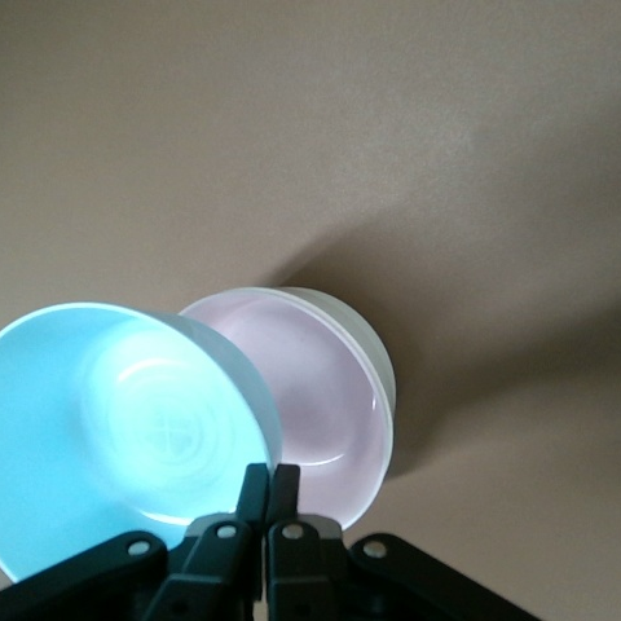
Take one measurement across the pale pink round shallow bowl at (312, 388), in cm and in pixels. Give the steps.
True size ≈ 10.8 cm
Opposite edges: (257, 288), (380, 487)
Size in the image = √((380 − 257)² + (487 − 288)²) = 234 px
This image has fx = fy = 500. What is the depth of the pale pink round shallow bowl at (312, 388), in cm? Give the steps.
Distance from the camera = focal length × true size / size in the image = 500 × 10.8 / 234 = 23.1 cm
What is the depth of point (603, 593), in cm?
22.8
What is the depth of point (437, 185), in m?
0.212
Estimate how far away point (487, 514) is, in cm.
24.1
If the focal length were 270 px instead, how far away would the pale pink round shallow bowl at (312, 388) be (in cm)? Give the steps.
Distance from the camera = focal length × true size / size in the image = 270 × 10.8 / 234 = 12.5 cm
